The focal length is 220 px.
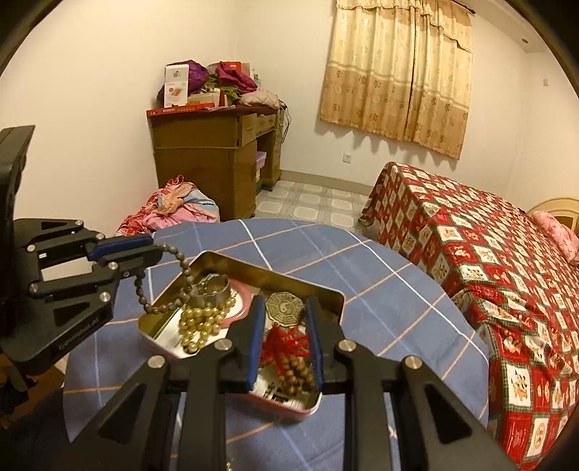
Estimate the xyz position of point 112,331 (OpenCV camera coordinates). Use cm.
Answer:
(-22.0, 10.9, 20.9)

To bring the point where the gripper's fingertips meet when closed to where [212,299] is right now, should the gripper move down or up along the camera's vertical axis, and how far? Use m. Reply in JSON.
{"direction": "down", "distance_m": 0.025}

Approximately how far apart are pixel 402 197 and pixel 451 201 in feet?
0.772

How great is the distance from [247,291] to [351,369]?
240 mm

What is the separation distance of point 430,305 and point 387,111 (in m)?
2.005

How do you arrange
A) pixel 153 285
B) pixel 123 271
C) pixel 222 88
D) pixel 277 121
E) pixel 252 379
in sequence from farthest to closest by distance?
pixel 277 121, pixel 222 88, pixel 153 285, pixel 123 271, pixel 252 379

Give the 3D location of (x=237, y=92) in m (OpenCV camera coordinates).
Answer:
(-0.302, -1.043, 1.216)

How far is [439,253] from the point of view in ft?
1.684

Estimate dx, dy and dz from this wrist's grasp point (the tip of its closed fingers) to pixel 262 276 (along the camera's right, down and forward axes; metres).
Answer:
(-0.027, 0.003, 0.160)

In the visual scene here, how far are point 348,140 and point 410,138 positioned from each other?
636 mm

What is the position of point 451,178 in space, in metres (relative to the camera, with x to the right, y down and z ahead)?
(1.842, -0.745, 1.810)

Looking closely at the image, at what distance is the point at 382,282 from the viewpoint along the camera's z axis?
0.331 metres

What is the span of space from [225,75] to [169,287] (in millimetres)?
1489

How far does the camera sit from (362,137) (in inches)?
74.25

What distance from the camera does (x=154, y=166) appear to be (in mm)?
1185

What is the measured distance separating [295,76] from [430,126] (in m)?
1.371

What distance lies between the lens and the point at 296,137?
6.672 ft

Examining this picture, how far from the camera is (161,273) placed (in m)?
0.303

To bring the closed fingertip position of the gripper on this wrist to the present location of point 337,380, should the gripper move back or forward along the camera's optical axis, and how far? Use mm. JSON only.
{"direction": "back", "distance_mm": 68}

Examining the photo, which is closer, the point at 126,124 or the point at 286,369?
the point at 286,369

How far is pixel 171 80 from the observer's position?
2.811 feet

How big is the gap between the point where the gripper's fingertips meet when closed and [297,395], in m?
0.128

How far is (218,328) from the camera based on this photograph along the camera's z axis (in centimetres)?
24.2

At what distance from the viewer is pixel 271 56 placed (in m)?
1.542

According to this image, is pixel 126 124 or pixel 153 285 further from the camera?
pixel 126 124

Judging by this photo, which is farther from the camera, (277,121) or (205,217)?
(277,121)

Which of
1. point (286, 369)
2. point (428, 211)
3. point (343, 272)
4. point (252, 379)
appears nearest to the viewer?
point (252, 379)
